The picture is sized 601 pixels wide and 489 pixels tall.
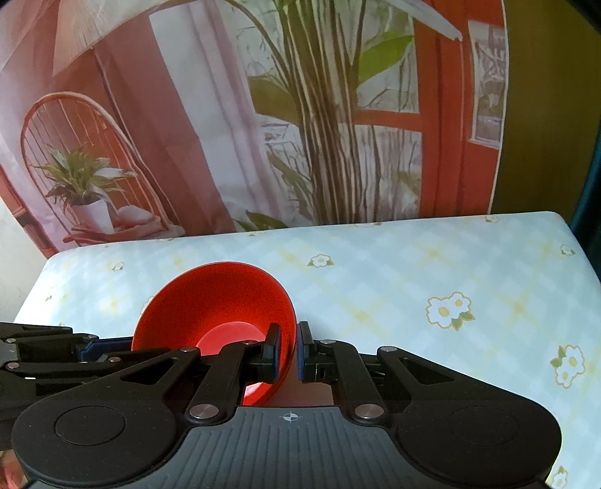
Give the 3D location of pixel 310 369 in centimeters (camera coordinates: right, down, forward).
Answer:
(0.8, 3.9, 9.7)

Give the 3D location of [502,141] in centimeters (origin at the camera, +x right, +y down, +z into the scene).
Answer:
(24.9, -14.1, 23.4)

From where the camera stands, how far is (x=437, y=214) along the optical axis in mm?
328

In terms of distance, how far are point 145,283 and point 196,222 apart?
16.8cm

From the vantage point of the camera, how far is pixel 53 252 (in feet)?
2.18

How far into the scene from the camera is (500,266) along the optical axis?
0.23 metres

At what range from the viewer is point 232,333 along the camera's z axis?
194 mm

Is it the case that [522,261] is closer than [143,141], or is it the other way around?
[522,261]

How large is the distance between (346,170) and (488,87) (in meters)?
0.21

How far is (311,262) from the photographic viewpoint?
296 mm

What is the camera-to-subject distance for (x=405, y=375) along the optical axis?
0.223 feet

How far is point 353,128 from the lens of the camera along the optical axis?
0.931 feet

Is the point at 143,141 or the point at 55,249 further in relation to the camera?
the point at 55,249

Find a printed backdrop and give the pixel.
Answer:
[263, 113]

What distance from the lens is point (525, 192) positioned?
0.27m

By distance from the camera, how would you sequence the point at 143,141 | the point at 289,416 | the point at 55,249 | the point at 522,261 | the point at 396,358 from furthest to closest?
the point at 55,249, the point at 143,141, the point at 522,261, the point at 396,358, the point at 289,416

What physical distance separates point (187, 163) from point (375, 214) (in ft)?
0.91

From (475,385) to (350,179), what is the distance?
31.5cm
